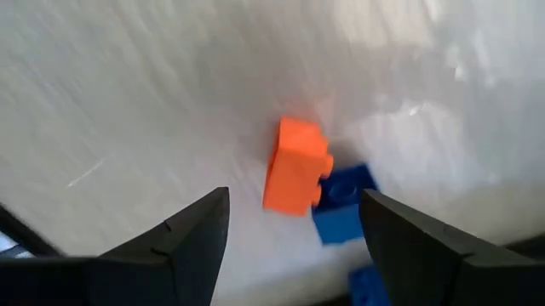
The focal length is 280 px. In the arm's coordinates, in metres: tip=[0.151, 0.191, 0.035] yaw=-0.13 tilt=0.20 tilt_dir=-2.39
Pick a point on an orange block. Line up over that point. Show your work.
Orange block: at (296, 166)
Where the gripper would land: (303, 153)
Error right in the image ≈ -0.002 m
Error up in the image ≈ 0.011 m (measured in the arm's xy plane; from this camera angle, the point appears below the landing spot)
Image right, in the arm's axes = (cos(yaw), sin(yaw)) = (cos(-0.13), sin(-0.13)) = (0.992, -0.130)
Image up, in the arm's axes = (-sin(yaw), cos(yaw)) = (0.130, 0.992)
Move = error right · image right + error up · image up = -0.002 · (0.992, -0.130) + 0.011 · (0.130, 0.992) = (-0.001, 0.011) m
New position = tip + move = (0.151, 0.191) + (-0.001, 0.011) = (0.150, 0.202) m
Distance to move = √((-0.001)² + 0.011²) = 0.011 m
Lined up already (within 0.02 m)? 0.011 < 0.02, so yes
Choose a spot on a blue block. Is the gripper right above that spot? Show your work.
Blue block: at (341, 202)
Where the gripper would land: (303, 153)
Error right in the image ≈ 0.019 m
Error up in the image ≈ -0.012 m
Image right, in the arm's axes = (cos(yaw), sin(yaw)) = (cos(-0.13), sin(-0.13)) = (0.992, -0.130)
Image up, in the arm's axes = (-sin(yaw), cos(yaw)) = (0.130, 0.992)
Move = error right · image right + error up · image up = 0.019 · (0.992, -0.130) + (-0.012) · (0.130, 0.992) = (0.017, -0.014) m
New position = tip + move = (0.151, 0.191) + (0.017, -0.014) = (0.168, 0.177) m
Distance to move = √(0.017² + (-0.014)²) = 0.022 m
Lined up (within 0.02 m)? 0.022 ≥ 0.02, so no
